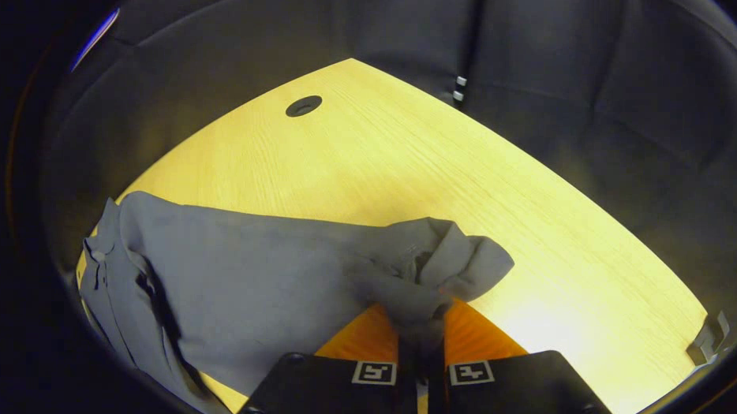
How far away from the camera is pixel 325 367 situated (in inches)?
2.79

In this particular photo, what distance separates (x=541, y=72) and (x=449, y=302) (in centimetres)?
50.4

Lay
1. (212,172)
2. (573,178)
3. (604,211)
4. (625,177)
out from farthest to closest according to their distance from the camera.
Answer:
1. (573,178)
2. (625,177)
3. (212,172)
4. (604,211)

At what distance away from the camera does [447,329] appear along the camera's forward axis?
0.099 metres

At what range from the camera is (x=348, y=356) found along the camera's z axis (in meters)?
0.084

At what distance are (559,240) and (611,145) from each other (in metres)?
0.428

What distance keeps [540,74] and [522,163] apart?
0.346m

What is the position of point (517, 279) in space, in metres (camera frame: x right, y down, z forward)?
(0.096, 0.058, 0.141)

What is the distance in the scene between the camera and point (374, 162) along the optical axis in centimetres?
23.6

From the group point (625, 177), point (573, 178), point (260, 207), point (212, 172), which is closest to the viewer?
point (260, 207)

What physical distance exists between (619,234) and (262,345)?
11.50 inches

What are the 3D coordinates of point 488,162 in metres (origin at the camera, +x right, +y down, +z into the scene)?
(0.107, -0.045, 0.204)

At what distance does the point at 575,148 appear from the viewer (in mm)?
398

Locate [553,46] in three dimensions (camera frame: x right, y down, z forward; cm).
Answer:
(32.5, -33.9, 27.8)

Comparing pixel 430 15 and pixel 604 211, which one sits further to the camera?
pixel 430 15

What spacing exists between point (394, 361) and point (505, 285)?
102 mm

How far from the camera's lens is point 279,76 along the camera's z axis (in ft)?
1.289

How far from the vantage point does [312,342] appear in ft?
0.461

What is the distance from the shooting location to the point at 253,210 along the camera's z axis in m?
0.231

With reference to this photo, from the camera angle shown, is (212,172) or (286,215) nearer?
(286,215)

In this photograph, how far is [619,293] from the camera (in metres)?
0.103

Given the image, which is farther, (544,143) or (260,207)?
(544,143)

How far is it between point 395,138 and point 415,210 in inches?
3.95
